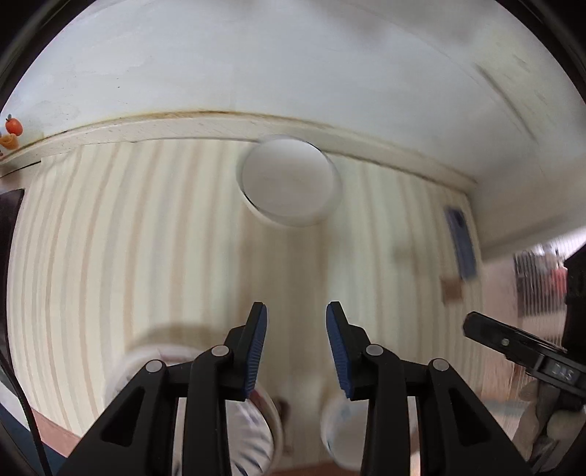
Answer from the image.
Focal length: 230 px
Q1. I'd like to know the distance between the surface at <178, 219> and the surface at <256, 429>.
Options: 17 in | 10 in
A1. 10 in

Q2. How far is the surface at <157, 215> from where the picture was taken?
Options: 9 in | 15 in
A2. 9 in

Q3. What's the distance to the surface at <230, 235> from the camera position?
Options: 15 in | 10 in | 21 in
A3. 10 in

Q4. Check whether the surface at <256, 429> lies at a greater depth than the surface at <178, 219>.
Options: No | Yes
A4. No

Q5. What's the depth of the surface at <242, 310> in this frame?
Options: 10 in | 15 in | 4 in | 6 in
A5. 10 in

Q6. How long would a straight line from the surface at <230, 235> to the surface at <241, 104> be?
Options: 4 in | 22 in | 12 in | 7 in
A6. 7 in

